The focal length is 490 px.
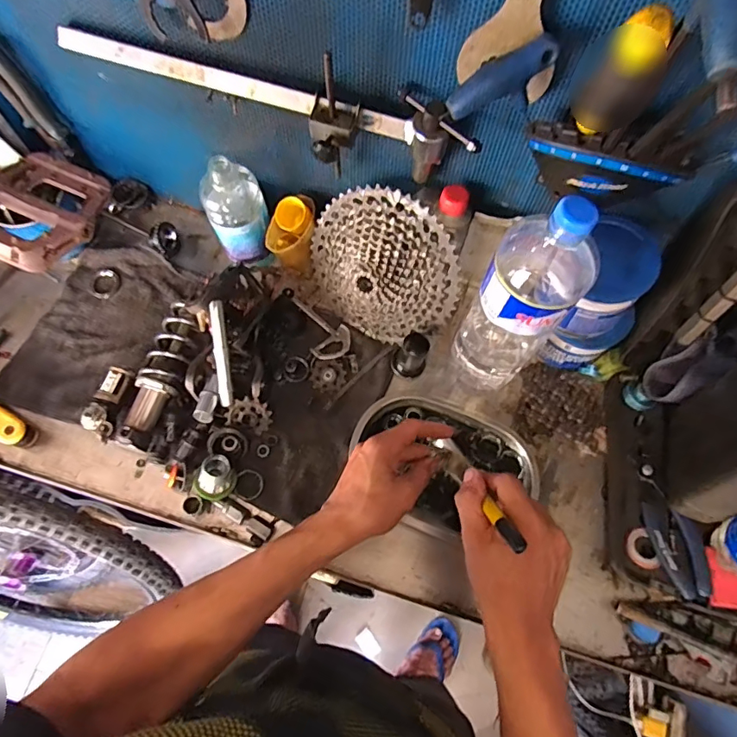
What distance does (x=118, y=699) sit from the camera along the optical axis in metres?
0.344

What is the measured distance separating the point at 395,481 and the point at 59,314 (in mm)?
528

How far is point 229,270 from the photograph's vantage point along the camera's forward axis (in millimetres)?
591

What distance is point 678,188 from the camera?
499 millimetres

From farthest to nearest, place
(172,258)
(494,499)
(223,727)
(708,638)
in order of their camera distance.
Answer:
(172,258)
(708,638)
(494,499)
(223,727)

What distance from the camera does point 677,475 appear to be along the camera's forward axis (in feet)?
1.742

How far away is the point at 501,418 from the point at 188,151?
524mm

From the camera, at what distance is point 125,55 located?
1.606 ft

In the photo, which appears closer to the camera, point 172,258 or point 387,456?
point 387,456

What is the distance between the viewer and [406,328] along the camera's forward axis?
2.047 ft

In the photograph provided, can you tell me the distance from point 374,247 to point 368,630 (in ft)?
3.602

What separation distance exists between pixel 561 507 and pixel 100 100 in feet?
2.423

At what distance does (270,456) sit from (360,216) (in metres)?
0.306

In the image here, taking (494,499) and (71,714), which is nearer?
(71,714)

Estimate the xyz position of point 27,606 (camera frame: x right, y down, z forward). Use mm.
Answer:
(-852, 593, 1213)

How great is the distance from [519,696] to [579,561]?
0.244 m

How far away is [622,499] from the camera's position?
556 mm

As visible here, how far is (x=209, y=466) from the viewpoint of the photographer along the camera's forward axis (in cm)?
55.5

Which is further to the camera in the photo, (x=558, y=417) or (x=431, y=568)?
(x=558, y=417)

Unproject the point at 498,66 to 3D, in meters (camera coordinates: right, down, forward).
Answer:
(0.096, -0.225, 0.368)

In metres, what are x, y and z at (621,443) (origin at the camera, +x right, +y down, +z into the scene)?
(0.302, 0.089, 0.588)

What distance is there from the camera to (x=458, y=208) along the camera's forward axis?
532 millimetres

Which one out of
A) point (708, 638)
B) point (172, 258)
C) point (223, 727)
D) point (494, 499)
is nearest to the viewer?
point (223, 727)
